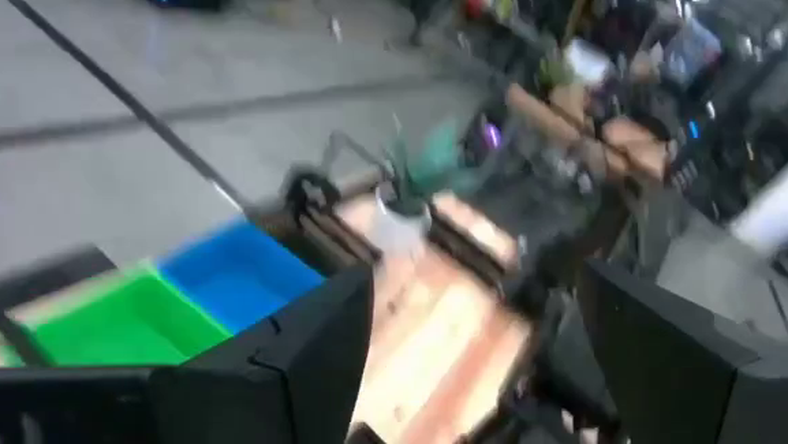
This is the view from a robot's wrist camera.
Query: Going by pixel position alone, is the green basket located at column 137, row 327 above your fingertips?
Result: no
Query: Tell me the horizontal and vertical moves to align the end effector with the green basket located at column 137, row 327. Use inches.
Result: 11.3 to the left / 7.6 down
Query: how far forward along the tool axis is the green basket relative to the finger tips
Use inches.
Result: 9.7
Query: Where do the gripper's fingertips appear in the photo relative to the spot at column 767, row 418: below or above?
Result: above
